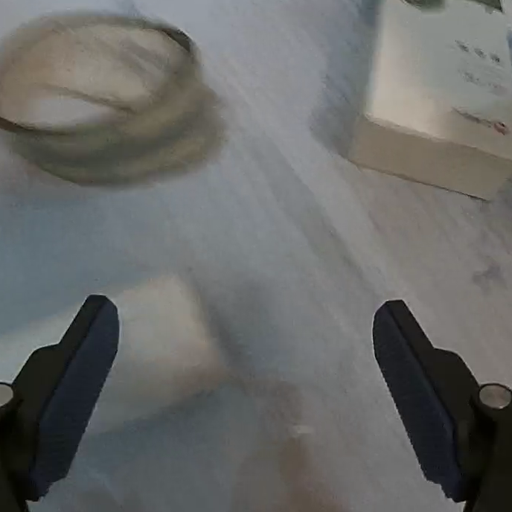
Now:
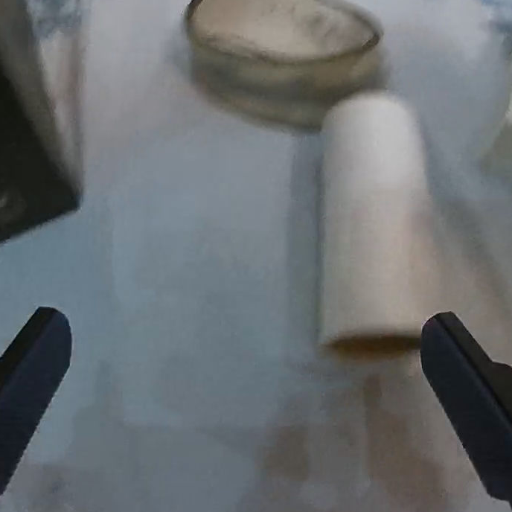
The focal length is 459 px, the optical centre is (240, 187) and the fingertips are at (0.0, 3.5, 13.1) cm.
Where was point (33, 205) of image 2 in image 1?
out of view
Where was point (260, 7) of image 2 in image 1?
[65, 53]
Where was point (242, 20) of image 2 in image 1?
[51, 73]
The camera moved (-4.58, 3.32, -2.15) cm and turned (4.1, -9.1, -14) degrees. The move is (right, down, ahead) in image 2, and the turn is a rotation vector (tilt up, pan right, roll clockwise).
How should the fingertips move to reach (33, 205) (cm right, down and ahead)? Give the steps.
Match in image 1: out of view, so can't triangulate
Depth: about 18.6 cm
Right of the camera: about -9.0 cm
Down from the camera: about 0.8 cm
From the fingertips = (right, down, depth) - fingertips = (-9.0, 0.8, 18.6) - (0.0, 3.5, 13.1) = (-9.0, -2.7, 5.5) cm
Between the fingers? no
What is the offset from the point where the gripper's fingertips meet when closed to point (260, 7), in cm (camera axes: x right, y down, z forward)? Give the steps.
Match in image 1: (65, 53)
Lens distortion: too large to triangulate
Depth: about 21.9 cm
Right of the camera: about 1.0 cm
Down from the camera: about -9.1 cm
From the fingertips = (right, down, depth) - fingertips = (1.0, -9.1, 21.9) - (0.0, 3.5, 13.1) = (1.0, -12.6, 8.8) cm
Between the fingers? no
